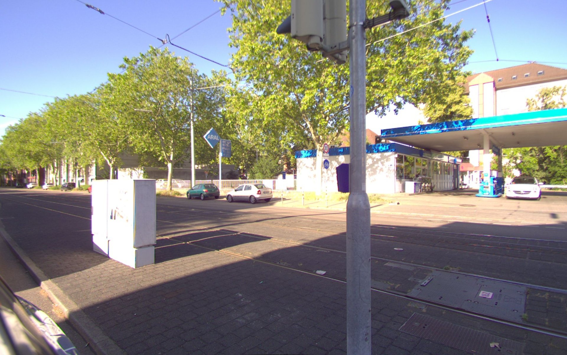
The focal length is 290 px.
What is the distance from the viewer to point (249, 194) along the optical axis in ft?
70.7

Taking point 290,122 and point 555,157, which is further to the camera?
point 555,157

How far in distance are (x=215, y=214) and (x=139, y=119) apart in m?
24.5

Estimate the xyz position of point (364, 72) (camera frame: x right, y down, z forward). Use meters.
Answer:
(0.55, -0.65, 1.91)

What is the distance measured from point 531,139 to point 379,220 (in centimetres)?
2323

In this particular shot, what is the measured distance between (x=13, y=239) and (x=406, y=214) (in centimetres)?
1462

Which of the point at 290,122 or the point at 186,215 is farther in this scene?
the point at 290,122

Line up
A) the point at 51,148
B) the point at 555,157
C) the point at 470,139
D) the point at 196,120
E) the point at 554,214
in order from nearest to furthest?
the point at 554,214
the point at 470,139
the point at 196,120
the point at 555,157
the point at 51,148

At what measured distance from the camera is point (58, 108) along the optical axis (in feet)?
163

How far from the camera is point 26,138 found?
5974cm

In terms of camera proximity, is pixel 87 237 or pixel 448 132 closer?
pixel 87 237

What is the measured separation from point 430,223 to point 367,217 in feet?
8.62

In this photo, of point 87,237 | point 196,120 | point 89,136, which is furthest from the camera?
point 89,136

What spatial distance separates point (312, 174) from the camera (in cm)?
2783

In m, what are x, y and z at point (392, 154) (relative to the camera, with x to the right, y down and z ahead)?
(8.81, -1.67, 22.81)

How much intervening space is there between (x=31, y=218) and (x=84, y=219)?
3066mm

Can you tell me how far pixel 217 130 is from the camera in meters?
32.5

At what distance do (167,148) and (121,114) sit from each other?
6004 millimetres

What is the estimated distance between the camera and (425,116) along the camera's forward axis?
52030 mm

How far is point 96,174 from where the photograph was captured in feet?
205

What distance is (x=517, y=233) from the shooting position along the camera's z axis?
742 centimetres

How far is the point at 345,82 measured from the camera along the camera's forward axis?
186 cm

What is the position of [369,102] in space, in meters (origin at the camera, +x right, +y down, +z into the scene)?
(0.58, -0.46, 1.90)
